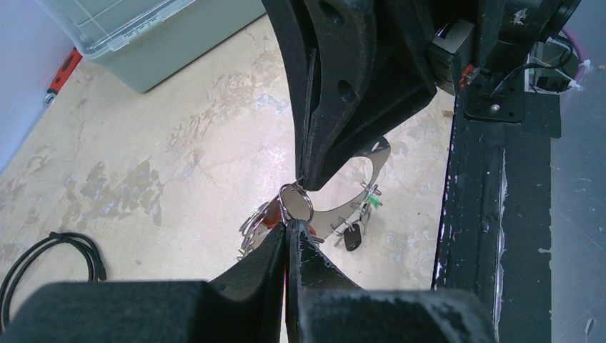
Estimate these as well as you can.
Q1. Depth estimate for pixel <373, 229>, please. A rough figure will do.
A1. 0.38 meters

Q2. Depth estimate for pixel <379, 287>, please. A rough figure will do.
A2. 0.35 meters

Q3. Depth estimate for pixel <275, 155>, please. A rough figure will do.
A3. 0.44 meters

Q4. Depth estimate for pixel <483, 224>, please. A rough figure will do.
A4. 0.35 meters

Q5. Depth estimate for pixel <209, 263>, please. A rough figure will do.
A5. 0.40 meters

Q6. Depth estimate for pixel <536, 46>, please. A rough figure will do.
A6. 0.41 meters

